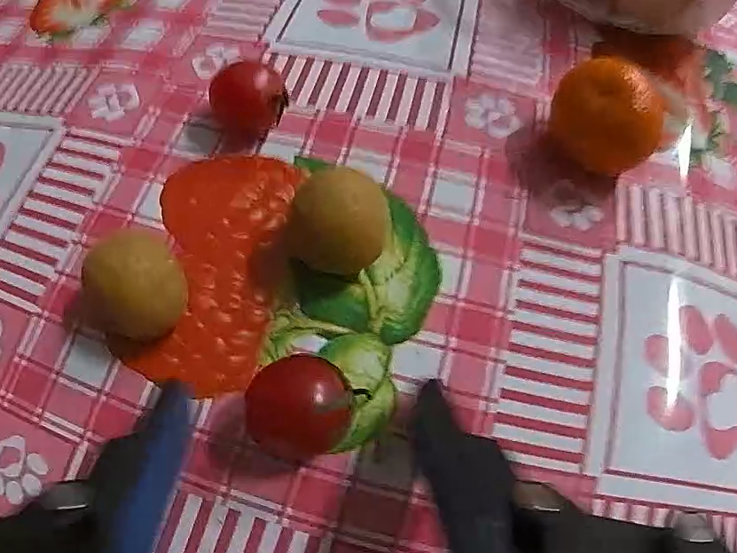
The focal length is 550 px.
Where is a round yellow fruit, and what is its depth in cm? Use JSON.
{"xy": [134, 281], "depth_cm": 12.2}
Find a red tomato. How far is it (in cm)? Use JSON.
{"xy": [296, 398], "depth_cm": 10.9}
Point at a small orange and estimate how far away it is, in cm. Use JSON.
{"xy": [607, 109], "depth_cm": 13.4}
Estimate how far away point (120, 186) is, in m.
0.163
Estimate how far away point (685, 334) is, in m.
0.126
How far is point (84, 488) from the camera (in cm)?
7.7
